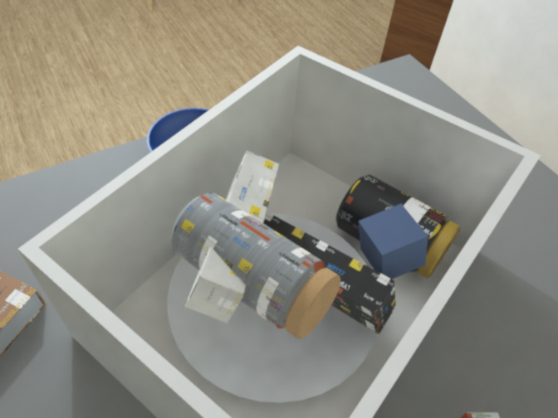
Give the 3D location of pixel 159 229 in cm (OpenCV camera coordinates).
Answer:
(-13.4, 2.3, 54.4)

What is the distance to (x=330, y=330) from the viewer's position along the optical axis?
548mm

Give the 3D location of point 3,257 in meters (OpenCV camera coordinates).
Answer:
(-0.341, 0.060, 0.591)

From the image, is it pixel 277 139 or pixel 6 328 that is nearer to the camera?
pixel 6 328

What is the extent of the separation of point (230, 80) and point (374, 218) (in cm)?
148.1

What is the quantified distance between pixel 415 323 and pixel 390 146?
28.0 centimetres

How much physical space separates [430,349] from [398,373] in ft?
0.70

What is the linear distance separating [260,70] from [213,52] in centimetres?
21.9

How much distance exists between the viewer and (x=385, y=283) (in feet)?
1.51

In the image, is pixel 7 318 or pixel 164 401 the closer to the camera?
pixel 164 401

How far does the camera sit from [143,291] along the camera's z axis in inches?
22.44

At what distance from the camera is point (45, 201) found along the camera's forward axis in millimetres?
650

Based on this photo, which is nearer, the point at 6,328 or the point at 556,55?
the point at 6,328

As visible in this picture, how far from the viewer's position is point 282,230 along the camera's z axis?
50.8 cm

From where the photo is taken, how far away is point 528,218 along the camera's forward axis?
0.68 meters

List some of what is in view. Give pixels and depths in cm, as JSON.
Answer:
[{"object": "jar", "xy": [258, 263], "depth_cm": 39.6}, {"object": "box", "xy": [215, 274], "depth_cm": 39.5}, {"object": "block", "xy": [393, 241], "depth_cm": 46.5}]

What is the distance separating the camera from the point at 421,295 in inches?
23.21

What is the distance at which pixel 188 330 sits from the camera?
20.78 inches
